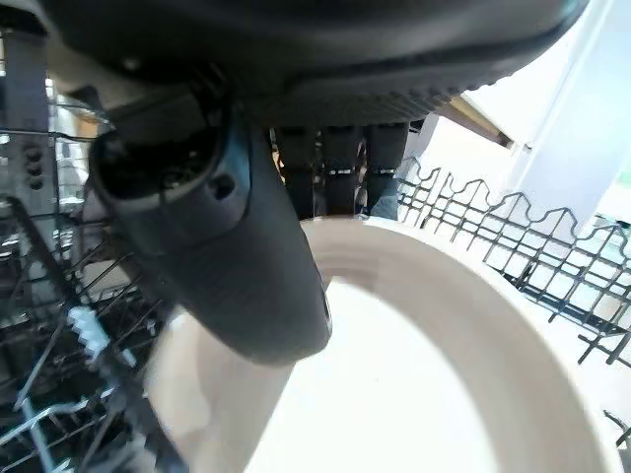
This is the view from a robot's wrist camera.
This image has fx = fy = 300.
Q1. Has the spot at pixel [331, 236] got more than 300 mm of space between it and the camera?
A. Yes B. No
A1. B.

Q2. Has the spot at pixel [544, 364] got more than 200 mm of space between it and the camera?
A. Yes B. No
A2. B.

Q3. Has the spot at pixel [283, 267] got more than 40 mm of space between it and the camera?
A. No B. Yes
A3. B.

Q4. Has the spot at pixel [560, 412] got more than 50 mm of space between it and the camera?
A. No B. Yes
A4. B.

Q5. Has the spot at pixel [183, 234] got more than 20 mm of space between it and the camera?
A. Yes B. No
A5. A.

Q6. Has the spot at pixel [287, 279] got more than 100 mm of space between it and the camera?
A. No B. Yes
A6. A.

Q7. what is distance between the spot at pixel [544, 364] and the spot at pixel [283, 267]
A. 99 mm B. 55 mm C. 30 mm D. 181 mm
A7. A.

